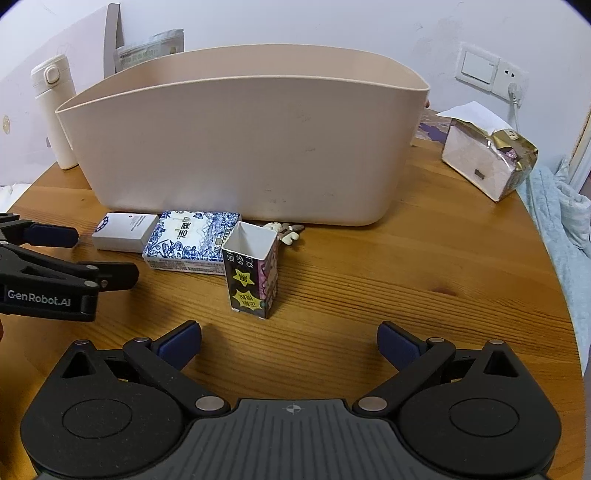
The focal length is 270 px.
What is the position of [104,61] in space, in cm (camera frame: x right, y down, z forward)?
(-46.2, -48.5, 41.8)

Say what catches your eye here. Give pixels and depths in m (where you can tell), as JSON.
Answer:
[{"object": "socket", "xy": [509, 79]}, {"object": "upright open carton", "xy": [251, 269], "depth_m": 0.135}]

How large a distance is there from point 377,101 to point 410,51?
1.494ft

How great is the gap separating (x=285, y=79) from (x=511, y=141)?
302 mm

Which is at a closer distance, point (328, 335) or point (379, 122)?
point (379, 122)

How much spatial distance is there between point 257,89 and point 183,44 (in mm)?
393

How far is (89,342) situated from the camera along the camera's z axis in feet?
0.244

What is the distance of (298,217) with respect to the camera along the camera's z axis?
20.2cm

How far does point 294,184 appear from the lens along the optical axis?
6.91 inches

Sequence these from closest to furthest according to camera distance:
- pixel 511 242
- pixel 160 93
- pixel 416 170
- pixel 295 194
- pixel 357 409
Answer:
pixel 357 409 < pixel 160 93 < pixel 295 194 < pixel 511 242 < pixel 416 170

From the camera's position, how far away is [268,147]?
152 millimetres

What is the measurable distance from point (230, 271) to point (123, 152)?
4.72 inches

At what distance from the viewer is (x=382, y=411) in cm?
5.5

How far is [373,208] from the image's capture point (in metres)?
0.193

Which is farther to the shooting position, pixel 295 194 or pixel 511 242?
pixel 511 242

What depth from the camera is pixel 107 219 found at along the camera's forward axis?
7.91 inches

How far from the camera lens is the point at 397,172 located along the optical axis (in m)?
0.172

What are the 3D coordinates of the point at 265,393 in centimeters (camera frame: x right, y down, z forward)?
(-1.5, 7.1, 13.6)
